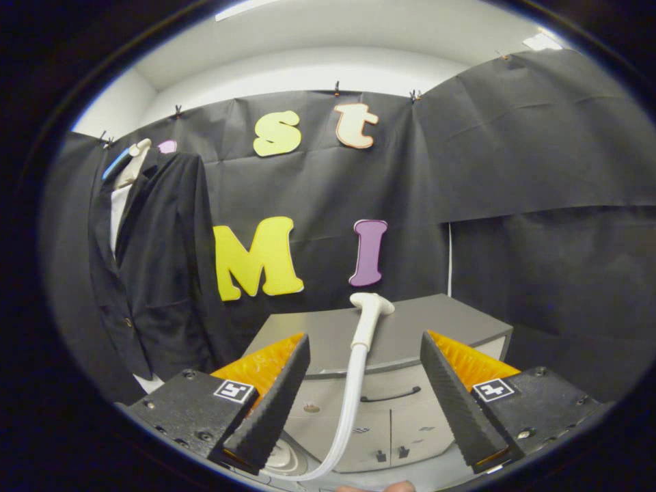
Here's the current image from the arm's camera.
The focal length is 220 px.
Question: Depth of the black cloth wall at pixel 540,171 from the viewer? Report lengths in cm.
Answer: Around 35.2cm.

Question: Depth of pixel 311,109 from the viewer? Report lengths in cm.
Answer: Around 77.6cm.

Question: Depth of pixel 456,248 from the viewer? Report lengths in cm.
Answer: Around 74.9cm.

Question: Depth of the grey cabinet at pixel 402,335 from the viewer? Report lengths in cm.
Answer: Around 39.0cm.

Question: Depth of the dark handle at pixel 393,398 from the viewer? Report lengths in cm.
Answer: Around 29.1cm.

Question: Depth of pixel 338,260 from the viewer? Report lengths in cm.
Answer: Around 83.1cm.

